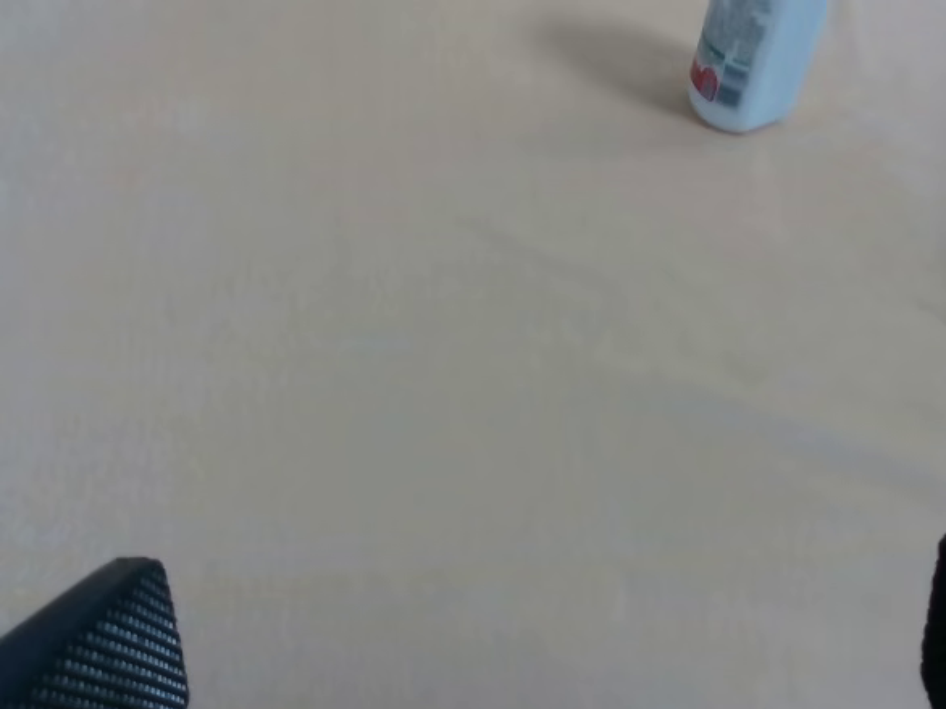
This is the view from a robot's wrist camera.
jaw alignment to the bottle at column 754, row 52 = 117 millimeters to the right, 30 millimeters up.
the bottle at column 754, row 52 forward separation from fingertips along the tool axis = 416 millimeters.
